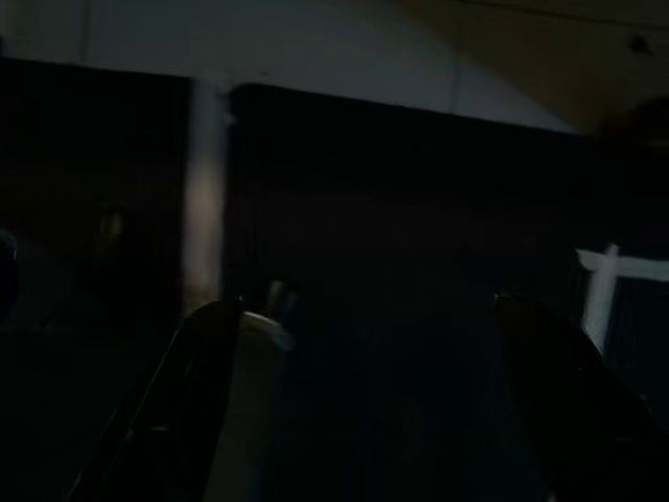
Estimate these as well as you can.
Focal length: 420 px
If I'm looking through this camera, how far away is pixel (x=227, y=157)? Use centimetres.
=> It's roughly 67.2cm from the lens.
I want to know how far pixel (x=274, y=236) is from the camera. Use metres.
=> Depth: 0.681m.
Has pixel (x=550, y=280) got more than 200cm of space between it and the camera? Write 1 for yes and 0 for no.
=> 0
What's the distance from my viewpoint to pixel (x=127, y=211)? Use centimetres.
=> It's 66.9cm away.
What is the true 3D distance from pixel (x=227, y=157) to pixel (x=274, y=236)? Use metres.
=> That's roughly 0.147m.
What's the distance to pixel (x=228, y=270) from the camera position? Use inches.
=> 26.8in.
